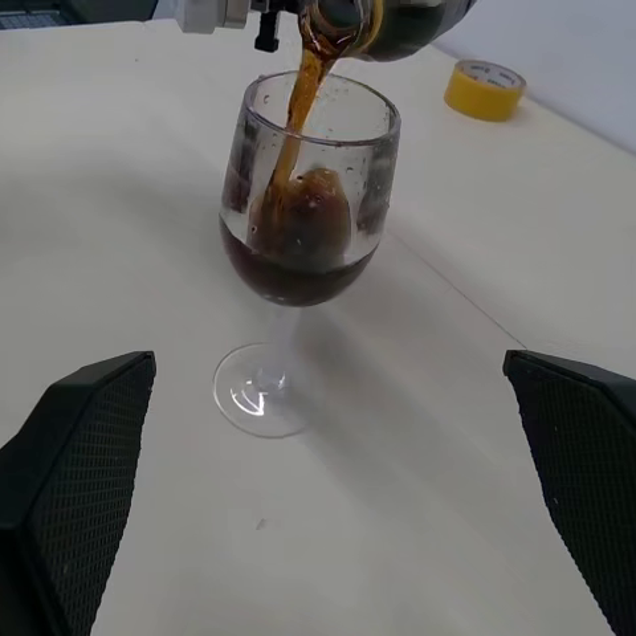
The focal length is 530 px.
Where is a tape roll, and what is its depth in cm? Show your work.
Location: (485, 92)
Edges: (450, 79), (517, 102)
Apparent span = √((517 - 450)² + (102 - 79)²) = 71 px
True span ≈ 8.8 cm
Distance = focal length × true span / apparent span = 530 × 8.8 / 71 = 65.7 cm
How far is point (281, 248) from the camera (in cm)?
20.5
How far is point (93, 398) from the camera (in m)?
0.075
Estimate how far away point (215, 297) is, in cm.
36.9
